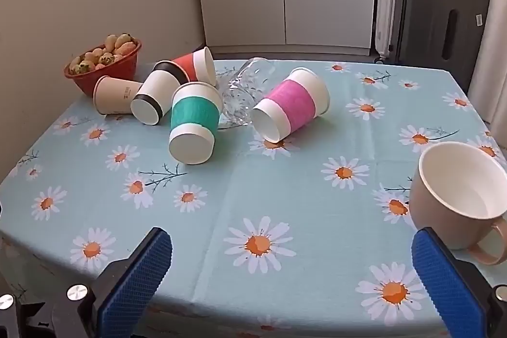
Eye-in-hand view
Prompt: the move from the pink-sleeved cup at (291, 110) to the teal-sleeved cup at (192, 129) in camera left/right, up/down, forward/back?
a. left: 5 inches, down: 1 inch and back: 1 inch
b. right: 5 inches, down: 1 inch and back: 1 inch
c. left: 5 inches, up: 1 inch and back: 1 inch
d. right: 5 inches, up: 1 inch and back: 1 inch
Response: a. left: 5 inches, down: 1 inch and back: 1 inch

Prompt: To place the brown paper cup at (115, 95) at the teal-sleeved cup at (192, 129), which direction across the image would it travel, left or right?
a. left
b. right
Response: b. right

Prompt: Seen from the wrist camera, is moving the teal-sleeved cup at (192, 129) toward the beige mug at (462, 197) a move to the right or to the left?
a. right
b. left
Response: a. right

Prompt: Up or down in the image: which way must the black-banded cup at (157, 95) move to reach the beige mug at (462, 197)?
a. down
b. up
Response: a. down

Prompt: To bring the black-banded cup at (157, 95) to the beige mug at (462, 197), is the motion to the right or to the left in the image?
a. right
b. left
Response: a. right

Prompt: Is the width of the teal-sleeved cup at (192, 129) smaller than 5 inches?
a. Yes
b. No
Response: a. Yes

